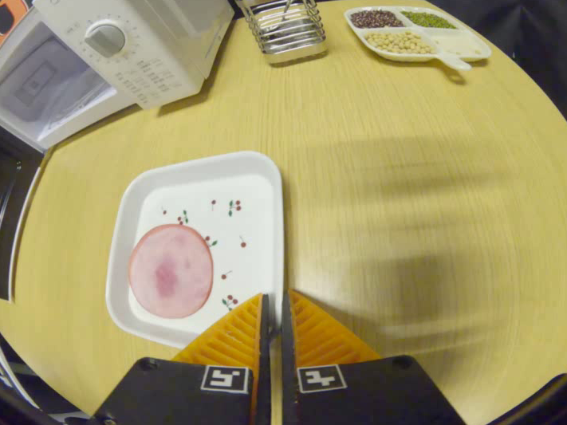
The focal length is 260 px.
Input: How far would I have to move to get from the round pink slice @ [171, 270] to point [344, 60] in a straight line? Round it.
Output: 29 centimeters
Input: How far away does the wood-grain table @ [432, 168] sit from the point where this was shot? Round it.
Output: 16 centimeters
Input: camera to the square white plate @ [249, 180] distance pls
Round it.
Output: 19 centimeters
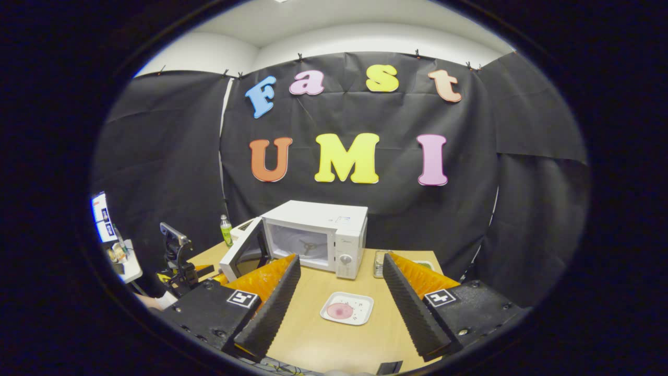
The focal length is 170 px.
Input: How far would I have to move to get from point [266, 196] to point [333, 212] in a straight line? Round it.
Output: 60 centimeters
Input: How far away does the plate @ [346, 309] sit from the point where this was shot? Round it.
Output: 42 centimeters
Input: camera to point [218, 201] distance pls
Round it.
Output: 108 centimeters
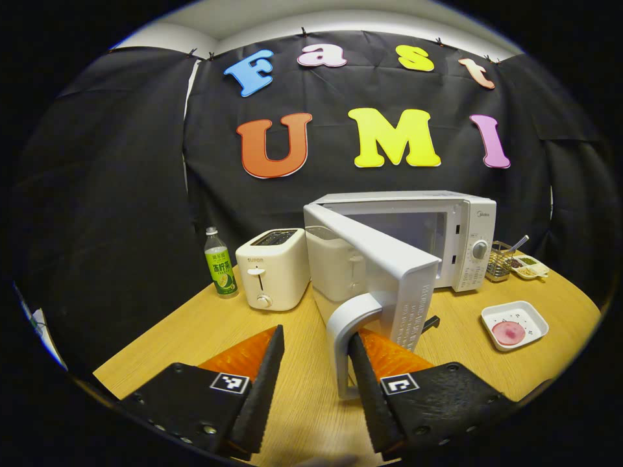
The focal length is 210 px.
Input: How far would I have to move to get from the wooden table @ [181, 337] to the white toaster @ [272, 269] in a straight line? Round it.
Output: 25 centimeters
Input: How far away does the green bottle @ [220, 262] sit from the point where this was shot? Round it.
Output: 46 centimeters
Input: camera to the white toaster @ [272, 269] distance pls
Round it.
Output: 39 centimeters
